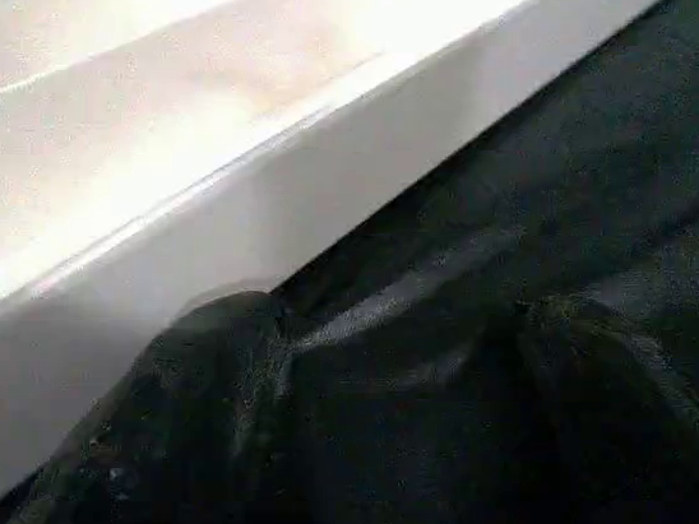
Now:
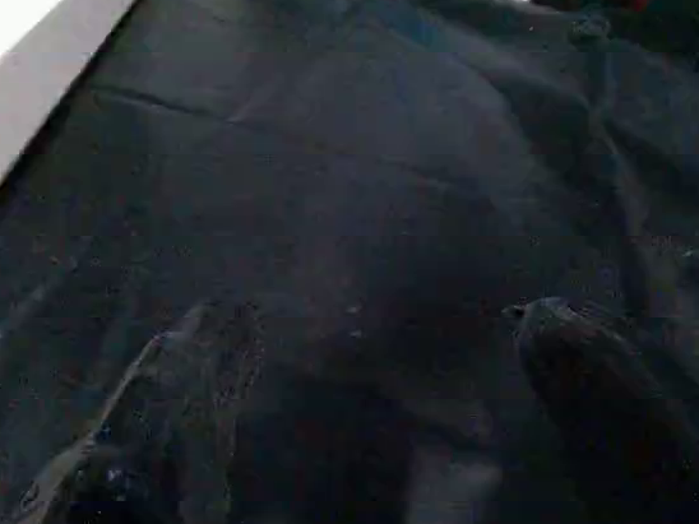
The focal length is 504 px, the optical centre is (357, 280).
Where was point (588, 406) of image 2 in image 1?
on the gripper
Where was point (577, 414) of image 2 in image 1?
on the gripper
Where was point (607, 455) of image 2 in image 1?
on the gripper
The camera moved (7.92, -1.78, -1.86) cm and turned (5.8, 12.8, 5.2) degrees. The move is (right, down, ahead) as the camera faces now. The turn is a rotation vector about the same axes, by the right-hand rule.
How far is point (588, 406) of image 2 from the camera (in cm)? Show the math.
Same point in image 1: it moves with the camera, so can't triangulate
Depth: about 7.9 cm
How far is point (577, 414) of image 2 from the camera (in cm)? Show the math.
Same point in image 1: it moves with the camera, so can't triangulate
Depth: about 8.2 cm
